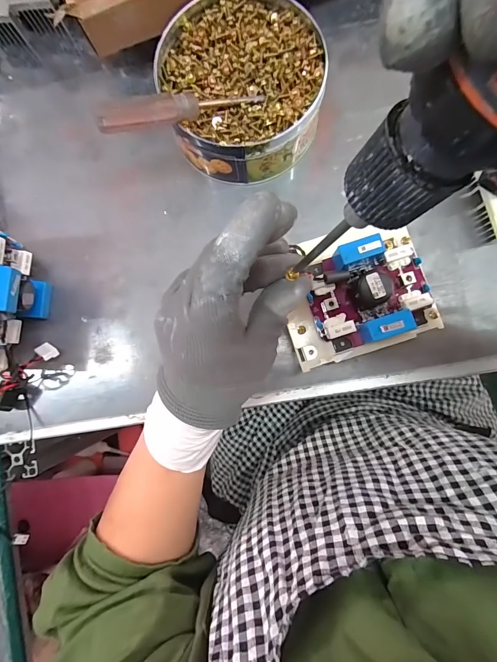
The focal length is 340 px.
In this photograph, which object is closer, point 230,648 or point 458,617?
point 458,617

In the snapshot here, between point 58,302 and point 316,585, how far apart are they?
0.33 metres

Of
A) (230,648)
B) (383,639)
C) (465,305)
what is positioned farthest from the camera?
(465,305)

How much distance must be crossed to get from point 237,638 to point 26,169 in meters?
0.43

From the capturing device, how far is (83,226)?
0.35 meters

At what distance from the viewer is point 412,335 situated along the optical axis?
0.30m

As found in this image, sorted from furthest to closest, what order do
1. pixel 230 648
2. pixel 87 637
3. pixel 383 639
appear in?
pixel 87 637
pixel 230 648
pixel 383 639

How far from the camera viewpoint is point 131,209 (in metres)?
0.35

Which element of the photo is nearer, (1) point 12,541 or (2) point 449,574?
(2) point 449,574

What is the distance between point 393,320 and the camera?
26.4 centimetres

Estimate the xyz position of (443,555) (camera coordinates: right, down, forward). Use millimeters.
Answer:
(90, 103, 156)

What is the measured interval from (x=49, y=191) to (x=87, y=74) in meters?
0.13

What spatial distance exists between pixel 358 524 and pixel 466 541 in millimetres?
52

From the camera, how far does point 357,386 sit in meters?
0.33

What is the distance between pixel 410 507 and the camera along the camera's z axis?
0.20 m

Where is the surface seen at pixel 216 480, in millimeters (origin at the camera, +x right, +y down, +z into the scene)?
(-48, 223, 508)

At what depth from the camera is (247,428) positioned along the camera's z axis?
1.571 ft

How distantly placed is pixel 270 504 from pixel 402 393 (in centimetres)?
29.2

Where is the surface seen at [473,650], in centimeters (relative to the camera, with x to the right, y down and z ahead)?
(9.8, 13.9, 14.8)

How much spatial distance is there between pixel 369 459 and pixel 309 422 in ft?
0.57

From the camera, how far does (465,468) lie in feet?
0.71

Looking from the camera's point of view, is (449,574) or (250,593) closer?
(449,574)

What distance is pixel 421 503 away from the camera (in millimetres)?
205
